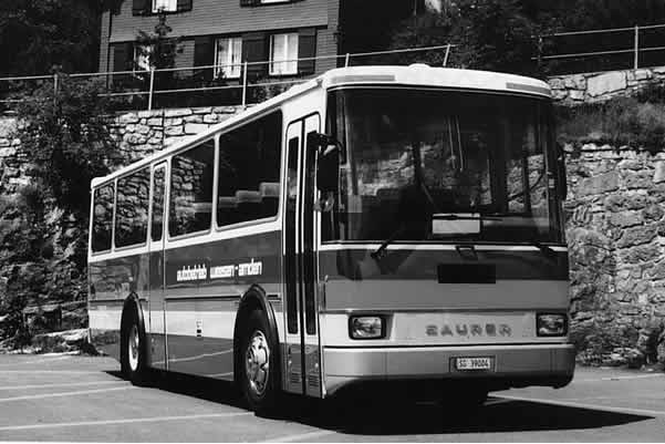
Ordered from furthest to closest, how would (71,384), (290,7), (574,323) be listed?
1. (290,7)
2. (574,323)
3. (71,384)

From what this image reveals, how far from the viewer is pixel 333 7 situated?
4169cm

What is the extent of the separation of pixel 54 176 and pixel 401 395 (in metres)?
18.1

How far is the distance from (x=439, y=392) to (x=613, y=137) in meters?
11.7

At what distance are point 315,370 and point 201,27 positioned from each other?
35905 millimetres

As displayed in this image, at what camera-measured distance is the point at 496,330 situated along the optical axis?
10367 mm

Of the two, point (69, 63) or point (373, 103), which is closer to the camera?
point (373, 103)

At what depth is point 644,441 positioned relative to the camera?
31.1 feet

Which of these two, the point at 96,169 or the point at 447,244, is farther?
the point at 96,169

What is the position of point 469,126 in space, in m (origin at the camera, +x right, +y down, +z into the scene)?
(1.18, -0.82, 10.67)

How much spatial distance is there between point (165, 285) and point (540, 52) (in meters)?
13.9

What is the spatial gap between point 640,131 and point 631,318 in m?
3.46

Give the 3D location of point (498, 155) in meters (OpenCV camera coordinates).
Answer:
(1.42, -0.57, 10.67)

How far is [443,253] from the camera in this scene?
10.3 metres

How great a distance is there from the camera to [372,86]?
10430 millimetres

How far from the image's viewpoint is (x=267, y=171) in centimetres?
1183

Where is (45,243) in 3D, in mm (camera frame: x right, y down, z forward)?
(-6751, 495, 29312)

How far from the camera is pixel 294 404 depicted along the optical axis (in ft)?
42.3

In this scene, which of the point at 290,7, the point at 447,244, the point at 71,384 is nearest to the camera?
the point at 447,244

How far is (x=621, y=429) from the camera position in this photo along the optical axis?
10.5 metres

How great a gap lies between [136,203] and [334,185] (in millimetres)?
7402

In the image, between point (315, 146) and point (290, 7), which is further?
point (290, 7)

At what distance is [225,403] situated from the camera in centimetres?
1355
